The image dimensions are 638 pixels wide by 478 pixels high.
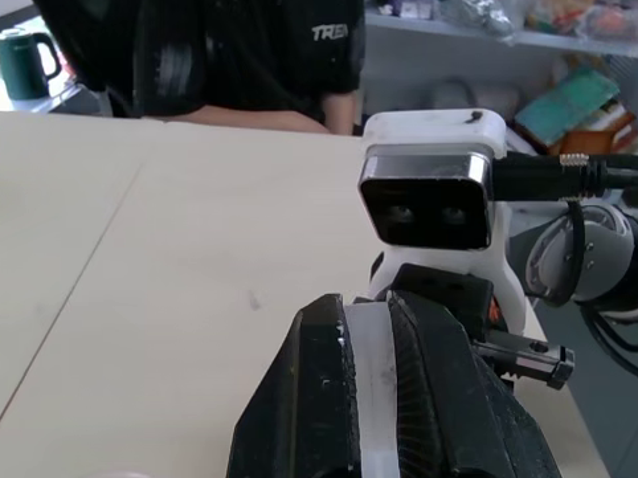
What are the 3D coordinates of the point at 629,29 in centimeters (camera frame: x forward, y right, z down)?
(137.4, 79.8, -53.8)

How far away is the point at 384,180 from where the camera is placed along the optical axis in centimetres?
16.6

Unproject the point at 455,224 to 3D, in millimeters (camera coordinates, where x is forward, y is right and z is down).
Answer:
(174, 45, -5)

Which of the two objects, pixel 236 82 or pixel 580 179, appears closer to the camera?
pixel 580 179

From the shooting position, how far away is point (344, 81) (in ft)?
3.142

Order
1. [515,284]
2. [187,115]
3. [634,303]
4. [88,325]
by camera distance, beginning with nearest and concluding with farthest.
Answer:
1. [515,284]
2. [634,303]
3. [88,325]
4. [187,115]

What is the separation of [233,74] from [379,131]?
30.78 inches

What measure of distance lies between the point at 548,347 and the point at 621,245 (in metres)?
0.145

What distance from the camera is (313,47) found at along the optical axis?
0.915 metres

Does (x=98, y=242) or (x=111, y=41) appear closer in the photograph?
(x=98, y=242)

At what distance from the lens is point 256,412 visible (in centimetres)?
6.6

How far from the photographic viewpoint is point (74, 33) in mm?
897

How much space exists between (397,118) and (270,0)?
0.793m

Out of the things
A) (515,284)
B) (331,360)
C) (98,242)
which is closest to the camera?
(331,360)

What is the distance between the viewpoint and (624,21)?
136.6 cm

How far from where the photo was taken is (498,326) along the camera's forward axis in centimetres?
19.0

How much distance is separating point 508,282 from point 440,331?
0.133m

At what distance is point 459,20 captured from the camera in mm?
1438

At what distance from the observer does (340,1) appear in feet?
2.998

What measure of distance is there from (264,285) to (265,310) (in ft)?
0.099

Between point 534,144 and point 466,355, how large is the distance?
5.325ft

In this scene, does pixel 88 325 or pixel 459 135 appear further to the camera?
pixel 88 325

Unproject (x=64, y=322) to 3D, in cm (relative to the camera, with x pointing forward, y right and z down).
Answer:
(37.8, -18.8, 6.2)
